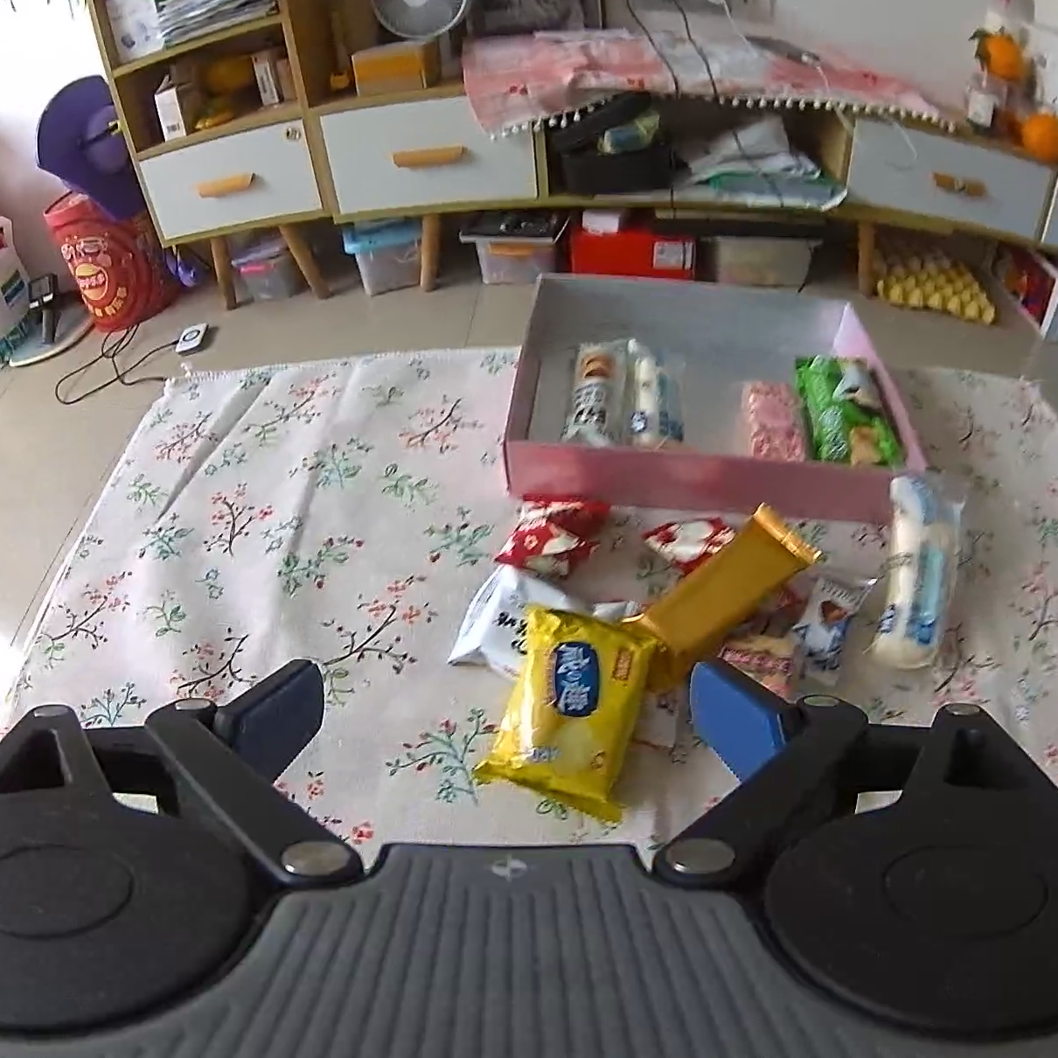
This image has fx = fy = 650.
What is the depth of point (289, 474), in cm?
41.3
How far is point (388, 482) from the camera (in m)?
0.402
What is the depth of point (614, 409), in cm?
38.9
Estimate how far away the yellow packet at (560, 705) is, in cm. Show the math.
Actual span ≈ 5.3 cm
Edge pixels: (513, 691), (633, 728)
Span in pixels = √((633 − 513)² + (728 − 691)²) = 126 px
Depth = focal length × actual span ÷ span in pixels = 650 × 5.3 ÷ 126 = 27.3 cm
